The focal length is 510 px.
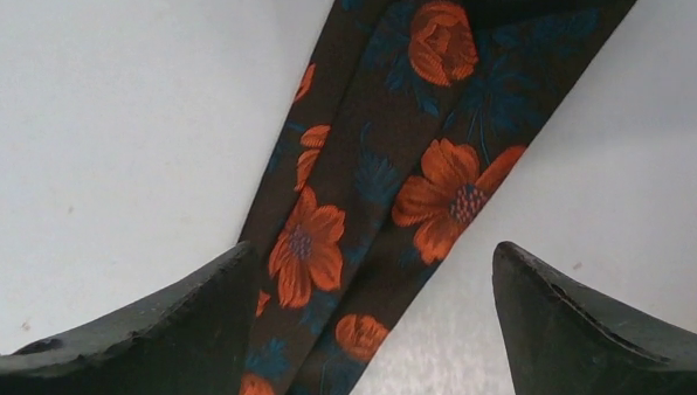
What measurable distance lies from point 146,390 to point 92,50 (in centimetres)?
15.4

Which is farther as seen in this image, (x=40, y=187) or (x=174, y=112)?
(x=40, y=187)

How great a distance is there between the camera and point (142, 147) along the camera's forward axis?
201mm

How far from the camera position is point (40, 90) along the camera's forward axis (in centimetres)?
20.4

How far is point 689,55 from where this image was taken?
0.138 metres

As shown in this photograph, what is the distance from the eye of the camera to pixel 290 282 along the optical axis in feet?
0.617

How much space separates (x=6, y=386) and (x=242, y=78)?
141 millimetres

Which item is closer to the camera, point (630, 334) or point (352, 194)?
point (630, 334)

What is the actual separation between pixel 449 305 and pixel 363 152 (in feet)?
0.232

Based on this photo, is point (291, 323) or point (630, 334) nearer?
point (630, 334)

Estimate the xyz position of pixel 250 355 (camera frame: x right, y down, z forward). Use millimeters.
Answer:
(-38, 62, 200)

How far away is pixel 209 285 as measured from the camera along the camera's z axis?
10.9 cm

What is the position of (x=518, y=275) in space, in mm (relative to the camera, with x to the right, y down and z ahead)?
(41, 19, 119)

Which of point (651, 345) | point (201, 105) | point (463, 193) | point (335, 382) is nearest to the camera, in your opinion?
point (651, 345)

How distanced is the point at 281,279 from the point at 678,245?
0.450 feet

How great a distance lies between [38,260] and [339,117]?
0.168 m

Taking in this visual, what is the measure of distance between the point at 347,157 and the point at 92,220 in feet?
0.410

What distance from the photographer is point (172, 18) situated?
178 millimetres

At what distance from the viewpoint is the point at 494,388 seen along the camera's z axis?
197mm

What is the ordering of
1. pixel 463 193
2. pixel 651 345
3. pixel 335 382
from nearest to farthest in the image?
pixel 651 345 < pixel 463 193 < pixel 335 382

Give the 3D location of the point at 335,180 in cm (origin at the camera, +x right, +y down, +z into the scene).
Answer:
(-0.4, -0.6, 17.0)

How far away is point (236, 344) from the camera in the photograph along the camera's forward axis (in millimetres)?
128

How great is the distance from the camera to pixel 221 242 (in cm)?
20.6
